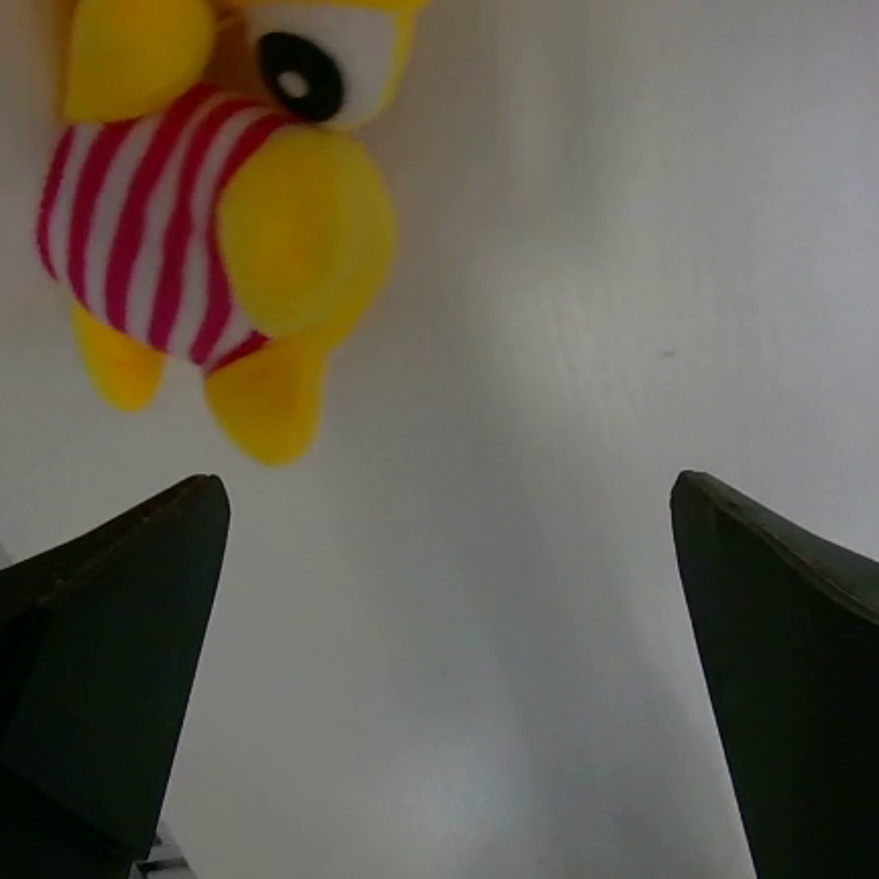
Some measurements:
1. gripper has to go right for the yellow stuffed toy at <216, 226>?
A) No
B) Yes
A
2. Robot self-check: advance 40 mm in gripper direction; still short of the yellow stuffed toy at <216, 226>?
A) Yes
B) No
A
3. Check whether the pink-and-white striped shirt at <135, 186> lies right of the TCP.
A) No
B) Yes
A
